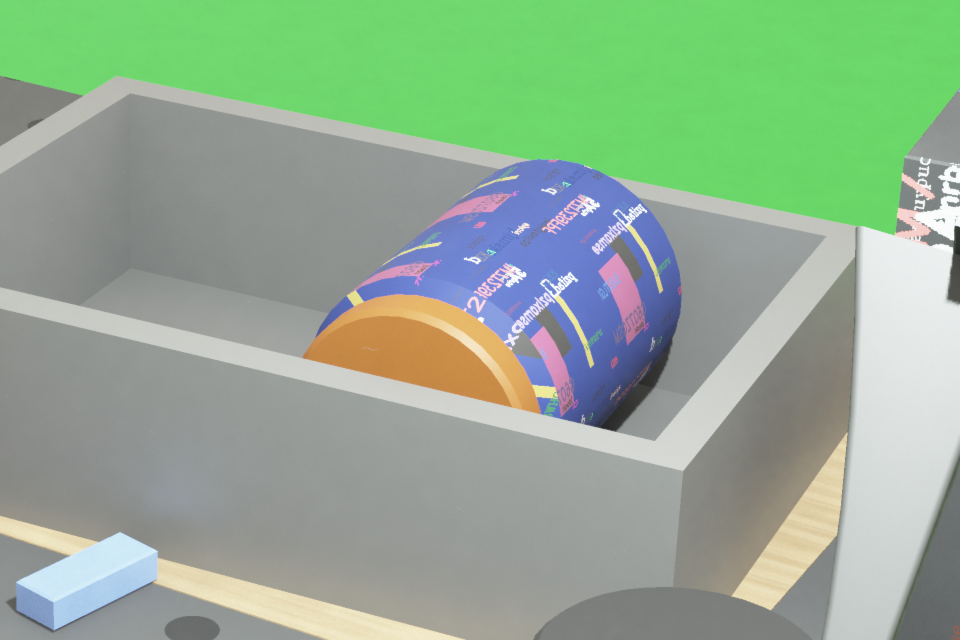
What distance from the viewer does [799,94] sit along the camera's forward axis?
386.1 cm

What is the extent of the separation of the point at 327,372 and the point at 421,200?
185 millimetres

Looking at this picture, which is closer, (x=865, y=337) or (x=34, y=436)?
(x=865, y=337)

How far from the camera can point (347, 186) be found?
1.062m

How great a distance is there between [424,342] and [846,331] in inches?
6.84

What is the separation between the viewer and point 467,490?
0.864m

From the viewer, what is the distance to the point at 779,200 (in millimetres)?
3521

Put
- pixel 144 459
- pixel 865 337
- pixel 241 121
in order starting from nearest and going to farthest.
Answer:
pixel 865 337 → pixel 144 459 → pixel 241 121

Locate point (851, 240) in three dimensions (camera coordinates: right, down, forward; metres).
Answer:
(0.127, -0.027, 0.990)

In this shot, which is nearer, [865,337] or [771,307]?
[865,337]

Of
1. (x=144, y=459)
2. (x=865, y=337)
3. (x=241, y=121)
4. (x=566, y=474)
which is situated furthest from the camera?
(x=241, y=121)

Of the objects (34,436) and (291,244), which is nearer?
(34,436)

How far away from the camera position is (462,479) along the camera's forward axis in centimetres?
86.3

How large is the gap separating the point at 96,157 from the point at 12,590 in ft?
0.734

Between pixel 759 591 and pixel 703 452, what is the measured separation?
0.293 feet

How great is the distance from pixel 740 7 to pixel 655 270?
3242 mm

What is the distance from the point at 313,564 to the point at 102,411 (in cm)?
8.3

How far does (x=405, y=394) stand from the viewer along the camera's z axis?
867 mm

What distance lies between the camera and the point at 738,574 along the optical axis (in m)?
0.919

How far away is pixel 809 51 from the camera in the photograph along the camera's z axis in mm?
4018

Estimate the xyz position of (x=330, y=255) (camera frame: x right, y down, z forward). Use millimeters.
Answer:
(-56, -24, 1076)

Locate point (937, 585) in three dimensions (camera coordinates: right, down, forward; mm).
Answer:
(138, 80, 873)

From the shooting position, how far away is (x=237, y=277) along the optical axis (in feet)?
3.599
